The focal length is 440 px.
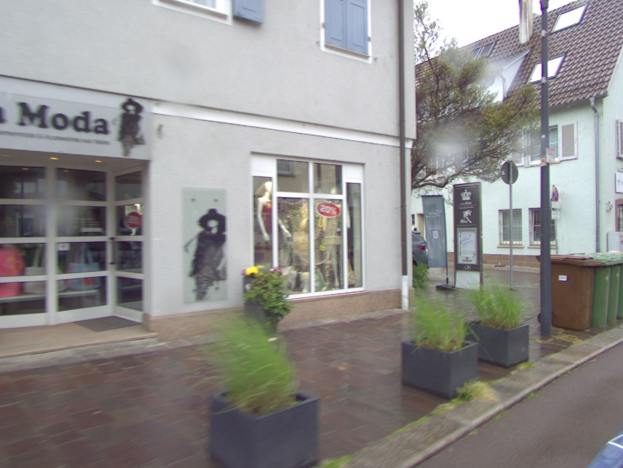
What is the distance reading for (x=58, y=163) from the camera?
587 centimetres

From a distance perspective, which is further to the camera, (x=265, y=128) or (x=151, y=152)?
(x=265, y=128)

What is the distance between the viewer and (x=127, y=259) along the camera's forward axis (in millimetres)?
6988

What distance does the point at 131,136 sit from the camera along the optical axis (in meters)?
5.29

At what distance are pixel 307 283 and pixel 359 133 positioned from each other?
2650 mm

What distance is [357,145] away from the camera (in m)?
7.58

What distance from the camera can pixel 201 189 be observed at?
5.85 m

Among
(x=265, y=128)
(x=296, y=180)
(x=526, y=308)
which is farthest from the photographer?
(x=296, y=180)

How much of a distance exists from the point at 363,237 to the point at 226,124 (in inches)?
121

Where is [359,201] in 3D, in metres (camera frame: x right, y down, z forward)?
(0.85, -0.56, 7.93)

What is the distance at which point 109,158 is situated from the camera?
529 centimetres

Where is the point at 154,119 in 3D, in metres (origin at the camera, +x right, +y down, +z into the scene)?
(-2.04, -1.42, 5.46)

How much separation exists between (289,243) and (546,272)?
3798mm

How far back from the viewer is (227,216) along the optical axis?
6098 millimetres

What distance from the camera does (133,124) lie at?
17.2ft

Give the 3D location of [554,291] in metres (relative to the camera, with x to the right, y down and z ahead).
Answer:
(3.68, 0.84, 7.03)

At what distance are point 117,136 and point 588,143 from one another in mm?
17095

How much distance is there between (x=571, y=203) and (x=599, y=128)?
2689 mm

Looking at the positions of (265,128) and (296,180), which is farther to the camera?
(296,180)

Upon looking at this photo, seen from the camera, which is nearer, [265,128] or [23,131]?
[23,131]

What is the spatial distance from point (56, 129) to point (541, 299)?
6.66 m

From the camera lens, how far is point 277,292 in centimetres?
668

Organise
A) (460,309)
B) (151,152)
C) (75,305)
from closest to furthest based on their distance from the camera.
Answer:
(151,152) < (75,305) < (460,309)
